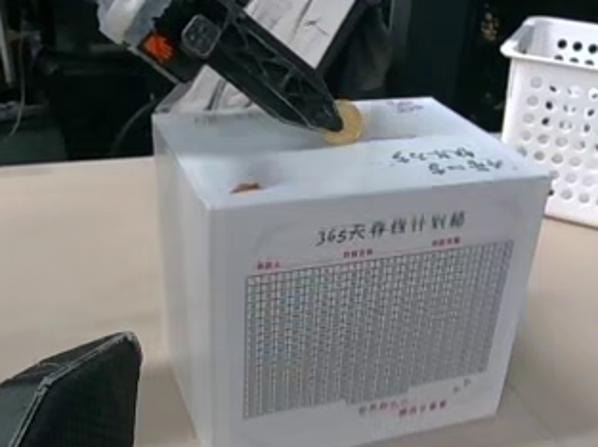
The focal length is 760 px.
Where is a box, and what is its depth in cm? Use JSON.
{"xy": [344, 281], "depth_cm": 34.1}
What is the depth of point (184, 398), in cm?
41.7
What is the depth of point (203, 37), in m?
0.32
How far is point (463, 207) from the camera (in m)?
0.34
